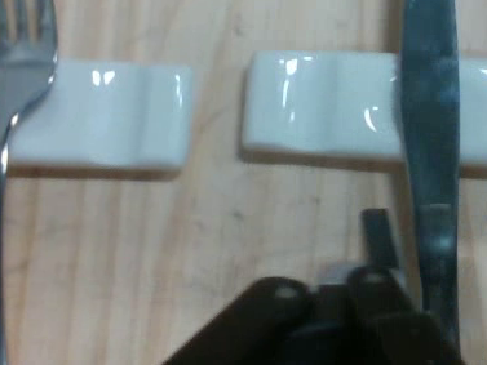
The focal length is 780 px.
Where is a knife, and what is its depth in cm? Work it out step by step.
Position in the image: (432, 88)
Endpoints: (398, 110), (459, 110)
Apparent size = 459 - 398 = 61 px
Real size: about 1.8 cm
Distance = focal length * real size / apparent size = 780 * 1.8 / 61 = 23.0 cm
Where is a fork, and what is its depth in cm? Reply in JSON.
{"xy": [0, 61], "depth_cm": 23.1}
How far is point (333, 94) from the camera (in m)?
0.230
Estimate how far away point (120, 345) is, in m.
0.223
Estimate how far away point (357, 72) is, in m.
0.231
